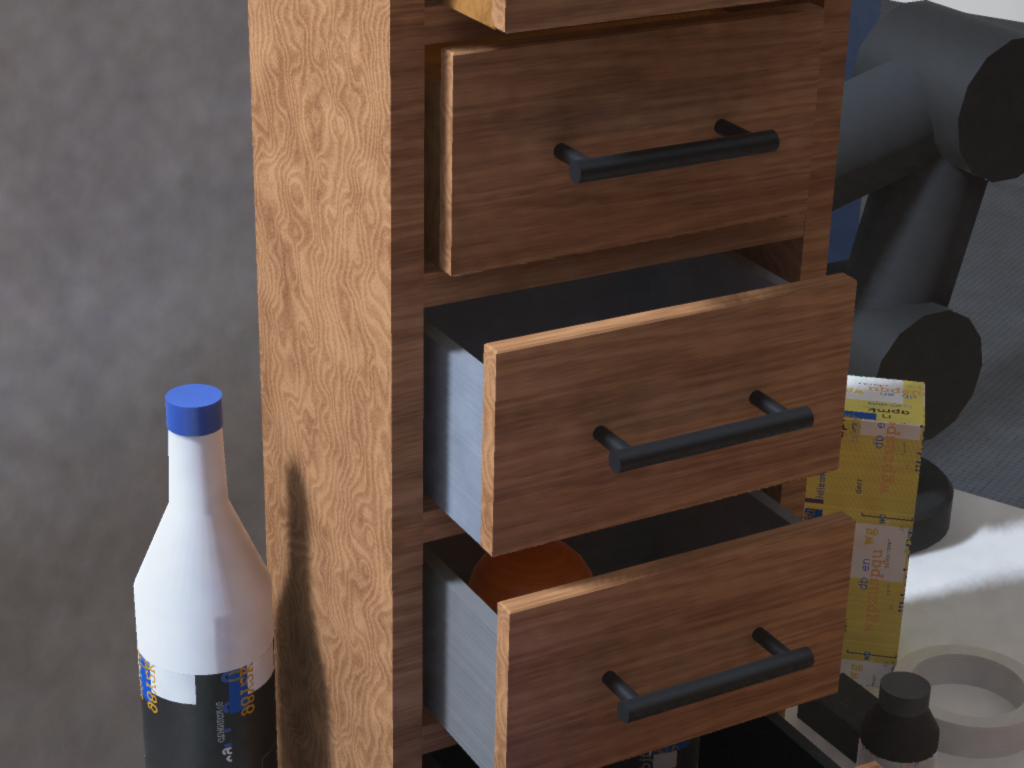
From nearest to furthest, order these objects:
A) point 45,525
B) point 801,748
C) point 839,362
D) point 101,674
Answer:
point 839,362
point 801,748
point 45,525
point 101,674

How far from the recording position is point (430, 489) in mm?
1019

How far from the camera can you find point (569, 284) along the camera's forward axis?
1142 millimetres

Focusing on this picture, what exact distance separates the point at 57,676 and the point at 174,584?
497mm

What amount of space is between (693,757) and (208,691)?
10.91 inches

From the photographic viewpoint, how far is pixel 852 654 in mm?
1363

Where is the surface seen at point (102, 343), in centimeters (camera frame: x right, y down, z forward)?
(-30.3, -3.0, 148.2)

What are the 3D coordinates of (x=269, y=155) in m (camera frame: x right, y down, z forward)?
(-0.128, -0.120, 1.053)

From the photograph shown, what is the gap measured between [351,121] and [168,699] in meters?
0.355

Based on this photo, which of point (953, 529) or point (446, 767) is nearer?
point (446, 767)

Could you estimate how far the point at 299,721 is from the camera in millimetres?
1181

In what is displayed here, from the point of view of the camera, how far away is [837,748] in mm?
1301

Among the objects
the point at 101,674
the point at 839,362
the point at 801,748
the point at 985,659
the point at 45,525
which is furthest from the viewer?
the point at 101,674

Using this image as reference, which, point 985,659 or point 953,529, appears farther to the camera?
point 953,529

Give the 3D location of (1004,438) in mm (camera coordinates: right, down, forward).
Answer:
(770, 85, 3127)

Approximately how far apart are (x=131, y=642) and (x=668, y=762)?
0.614m

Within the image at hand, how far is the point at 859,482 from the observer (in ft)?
4.296

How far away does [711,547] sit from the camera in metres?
1.020

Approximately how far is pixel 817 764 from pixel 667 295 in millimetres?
278

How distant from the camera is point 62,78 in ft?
4.530

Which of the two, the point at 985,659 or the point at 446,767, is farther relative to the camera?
the point at 985,659

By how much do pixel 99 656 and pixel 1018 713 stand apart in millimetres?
706

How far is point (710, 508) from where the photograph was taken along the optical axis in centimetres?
115.8
